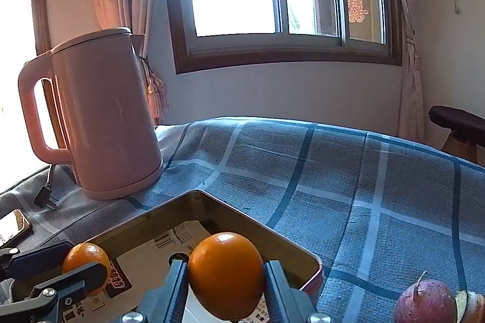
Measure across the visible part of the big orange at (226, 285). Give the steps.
Actual span ~ 3.9 cm
Edge pixels: (226, 232), (226, 319)
Span in the image = 319 - 232 = 87 px
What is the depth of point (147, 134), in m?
0.362
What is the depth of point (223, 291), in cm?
10.4
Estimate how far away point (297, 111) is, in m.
1.377
